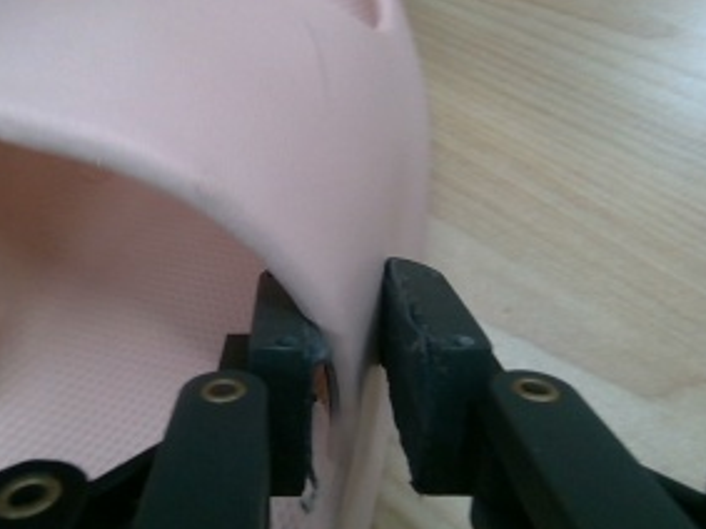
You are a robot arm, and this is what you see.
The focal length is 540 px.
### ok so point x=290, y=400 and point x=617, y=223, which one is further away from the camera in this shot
point x=617, y=223

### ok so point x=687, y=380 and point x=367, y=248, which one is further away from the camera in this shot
point x=687, y=380

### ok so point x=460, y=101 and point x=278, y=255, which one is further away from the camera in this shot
point x=460, y=101

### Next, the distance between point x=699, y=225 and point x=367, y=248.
approximately 4.2 in

